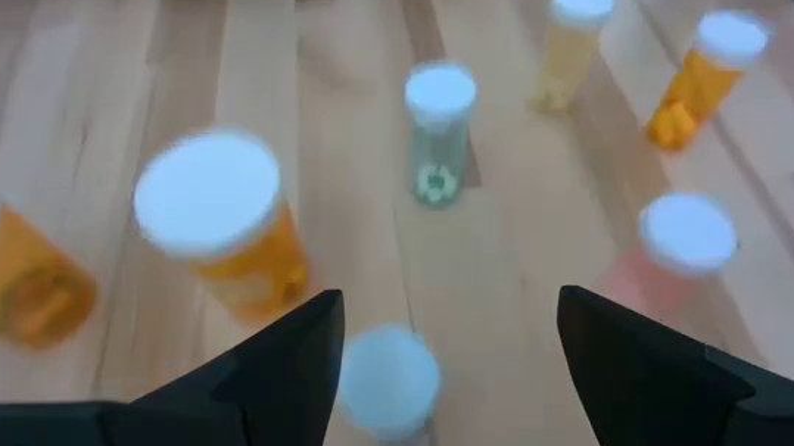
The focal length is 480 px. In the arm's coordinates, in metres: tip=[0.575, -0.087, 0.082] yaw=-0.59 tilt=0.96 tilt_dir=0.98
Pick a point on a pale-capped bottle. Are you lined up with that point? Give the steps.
Pale-capped bottle: at (389, 380)
Where the gripper would land if lowered vertically: (436, 402)
Offset right in the image ~ -0.014 m
Offset up in the image ~ -0.009 m, ignoring height (the point only appears above the landing spot because of the viewpoint)
Image right, in the arm's axes = (cos(yaw), sin(yaw)) = (cos(-0.59), sin(-0.59)) = (0.831, -0.556)
Image up, in the arm's axes = (-sin(yaw), cos(yaw)) = (0.556, 0.831)
Move = offset right * image right + offset up * image up = -0.014 * (0.831, -0.556) + (-0.009) * (0.556, 0.831) = (-0.017, 0.000) m
Target = tip + move = (0.575, -0.087) + (-0.017, 0.000) = (0.558, -0.087) m
Length of the move = sqrt((-0.017)**2 + 0.000**2) = 0.017 m
Lined up (within 0.02 m)? 0.017 < 0.02, so yes
